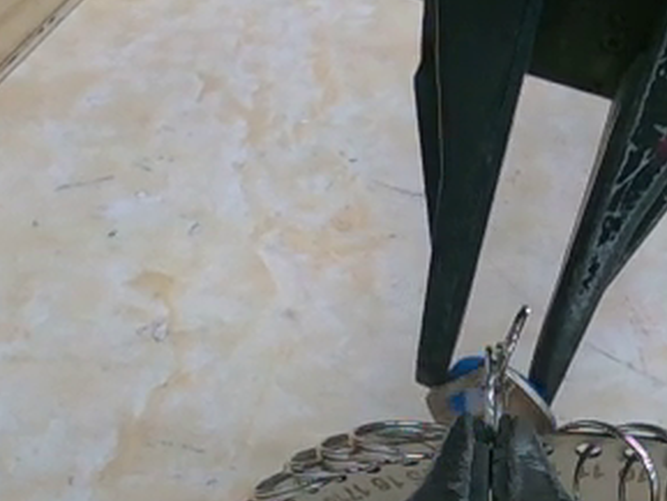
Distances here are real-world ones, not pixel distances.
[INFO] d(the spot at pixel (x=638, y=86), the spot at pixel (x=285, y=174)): 28.8 centimeters
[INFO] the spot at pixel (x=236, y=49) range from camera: 50.0 centimeters
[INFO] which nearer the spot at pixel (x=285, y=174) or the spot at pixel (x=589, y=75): The spot at pixel (x=589, y=75)
